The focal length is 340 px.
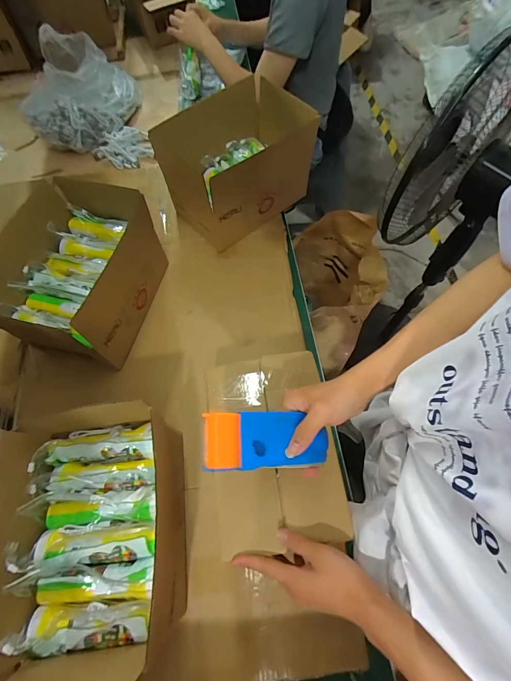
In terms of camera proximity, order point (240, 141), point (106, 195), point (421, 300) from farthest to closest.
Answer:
point (421, 300)
point (240, 141)
point (106, 195)

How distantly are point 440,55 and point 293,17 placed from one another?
1.578 metres

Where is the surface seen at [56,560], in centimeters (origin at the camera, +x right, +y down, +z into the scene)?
(-25.6, 28.2, 44.1)

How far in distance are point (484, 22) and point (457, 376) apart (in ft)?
7.615

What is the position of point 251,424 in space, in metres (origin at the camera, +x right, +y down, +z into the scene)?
(-0.005, 0.089, 0.364)

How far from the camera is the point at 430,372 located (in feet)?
1.049

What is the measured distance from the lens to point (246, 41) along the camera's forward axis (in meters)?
1.019

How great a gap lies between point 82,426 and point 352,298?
80.7cm

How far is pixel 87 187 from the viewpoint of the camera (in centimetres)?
60.8

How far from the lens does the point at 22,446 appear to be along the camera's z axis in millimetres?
467

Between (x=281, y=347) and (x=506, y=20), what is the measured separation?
2.019m

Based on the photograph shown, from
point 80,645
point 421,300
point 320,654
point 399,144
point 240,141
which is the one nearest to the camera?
point 80,645

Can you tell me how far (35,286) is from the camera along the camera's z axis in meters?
0.613

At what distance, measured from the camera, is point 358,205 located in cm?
176.1

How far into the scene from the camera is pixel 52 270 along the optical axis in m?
0.643

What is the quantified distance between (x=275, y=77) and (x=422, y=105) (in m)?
1.712

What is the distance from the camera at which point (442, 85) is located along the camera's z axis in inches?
70.63

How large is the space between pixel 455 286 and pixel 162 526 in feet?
1.512

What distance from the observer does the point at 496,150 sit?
65.6cm

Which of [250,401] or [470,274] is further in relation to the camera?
[250,401]

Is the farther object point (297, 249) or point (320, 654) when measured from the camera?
point (297, 249)

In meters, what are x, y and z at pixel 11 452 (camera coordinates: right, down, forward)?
(-0.323, 0.148, 0.454)

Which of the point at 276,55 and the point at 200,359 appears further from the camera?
the point at 276,55
